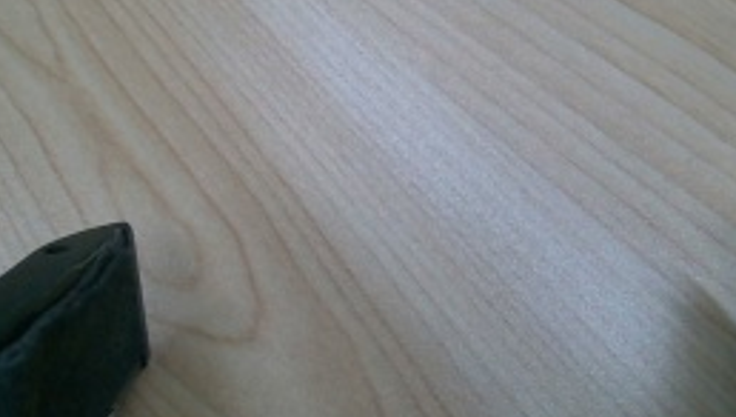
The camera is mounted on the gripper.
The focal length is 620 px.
camera to point column 512, row 195 distance pls
Roughly is fine.
107 millimeters
How much is the distance from point column 149, row 264 to point column 640, row 384? Roughly is fine.
79 millimeters
i need the depth for point column 455, row 327
Roughly is fine.
97 millimeters
What's the camera's distance to point column 1, row 58? Roughly is fine.
123 millimeters
Quick one: depth of point column 503, row 121? Roughly is fine.
113 millimeters
